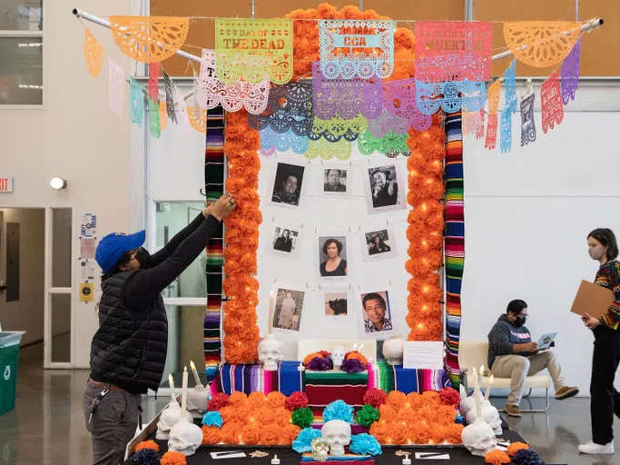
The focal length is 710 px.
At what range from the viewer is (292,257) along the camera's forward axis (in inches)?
206

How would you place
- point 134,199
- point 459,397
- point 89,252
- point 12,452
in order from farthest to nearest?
point 89,252 → point 134,199 → point 12,452 → point 459,397

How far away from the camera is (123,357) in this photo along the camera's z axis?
3.85 meters

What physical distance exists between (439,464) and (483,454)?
0.98 ft

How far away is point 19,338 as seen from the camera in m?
7.69

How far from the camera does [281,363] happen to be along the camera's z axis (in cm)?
498

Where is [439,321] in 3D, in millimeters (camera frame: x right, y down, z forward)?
(910, 626, 4932)

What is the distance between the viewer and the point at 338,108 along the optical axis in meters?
4.79

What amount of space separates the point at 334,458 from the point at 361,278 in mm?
1822

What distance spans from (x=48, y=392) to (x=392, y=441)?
568cm

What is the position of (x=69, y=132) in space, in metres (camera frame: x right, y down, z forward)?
(-3.32, -1.39, 9.86)

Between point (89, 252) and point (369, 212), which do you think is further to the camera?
point (89, 252)

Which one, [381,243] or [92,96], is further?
[92,96]

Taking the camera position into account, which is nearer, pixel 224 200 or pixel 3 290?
pixel 224 200

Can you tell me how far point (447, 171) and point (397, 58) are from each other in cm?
85

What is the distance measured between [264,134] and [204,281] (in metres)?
3.44

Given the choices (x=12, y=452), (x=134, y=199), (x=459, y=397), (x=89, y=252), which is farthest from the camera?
(x=89, y=252)

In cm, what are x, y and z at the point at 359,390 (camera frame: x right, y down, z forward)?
(33, 104, 467)

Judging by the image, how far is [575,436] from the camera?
6.53 meters

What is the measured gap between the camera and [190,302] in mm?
8232

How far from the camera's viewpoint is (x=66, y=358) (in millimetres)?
9993

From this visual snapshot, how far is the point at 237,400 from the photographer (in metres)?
4.51

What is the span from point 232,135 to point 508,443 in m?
2.70
